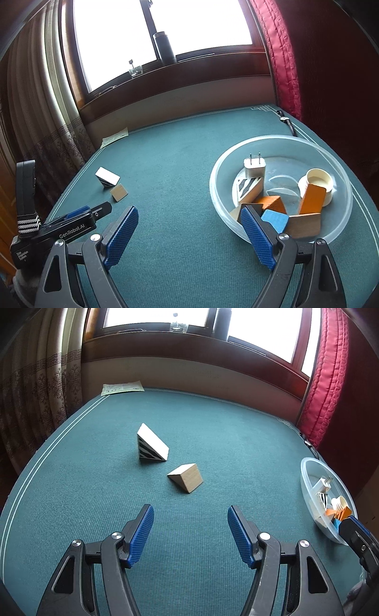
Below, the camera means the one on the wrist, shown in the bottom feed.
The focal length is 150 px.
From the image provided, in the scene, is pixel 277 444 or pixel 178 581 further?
pixel 277 444

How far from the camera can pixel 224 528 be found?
0.497 feet

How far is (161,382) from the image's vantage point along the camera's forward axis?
489mm

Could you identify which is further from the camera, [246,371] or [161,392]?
[246,371]

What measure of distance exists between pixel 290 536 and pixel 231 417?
0.329 m

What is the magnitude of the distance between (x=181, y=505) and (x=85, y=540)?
0.116 metres

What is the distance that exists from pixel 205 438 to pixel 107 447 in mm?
177

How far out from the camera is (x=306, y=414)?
434 millimetres

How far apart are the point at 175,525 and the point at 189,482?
0.057 m

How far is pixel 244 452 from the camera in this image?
264 millimetres

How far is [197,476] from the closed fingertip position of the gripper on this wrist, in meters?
0.063

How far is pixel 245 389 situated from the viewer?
50.3 cm

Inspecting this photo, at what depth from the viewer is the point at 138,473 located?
0.183 m

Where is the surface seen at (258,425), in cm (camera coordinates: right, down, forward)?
(20.1, -12.8, 38.2)

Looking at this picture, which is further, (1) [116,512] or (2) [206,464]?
(2) [206,464]

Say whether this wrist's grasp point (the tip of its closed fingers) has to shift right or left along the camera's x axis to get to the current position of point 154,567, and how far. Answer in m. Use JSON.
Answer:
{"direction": "left", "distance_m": 0.032}

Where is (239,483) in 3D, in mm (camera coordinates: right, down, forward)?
(73, 22, 204)

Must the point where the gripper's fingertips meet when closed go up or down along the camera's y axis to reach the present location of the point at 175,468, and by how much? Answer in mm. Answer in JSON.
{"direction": "up", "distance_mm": 35}

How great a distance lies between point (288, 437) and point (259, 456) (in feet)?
0.781

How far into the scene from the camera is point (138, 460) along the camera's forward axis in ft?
0.656

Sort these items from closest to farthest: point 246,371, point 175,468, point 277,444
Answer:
point 175,468, point 277,444, point 246,371

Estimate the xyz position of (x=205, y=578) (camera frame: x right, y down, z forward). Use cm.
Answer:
(1.5, 10.3, 10.9)

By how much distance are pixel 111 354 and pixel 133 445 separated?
1.669ft

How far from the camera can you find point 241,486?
0.202 metres

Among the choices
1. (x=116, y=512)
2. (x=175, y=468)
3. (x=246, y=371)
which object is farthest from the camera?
(x=246, y=371)

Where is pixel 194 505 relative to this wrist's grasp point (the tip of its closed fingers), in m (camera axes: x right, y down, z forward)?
(0.006, 0.008, 0.036)

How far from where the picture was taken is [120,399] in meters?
0.347
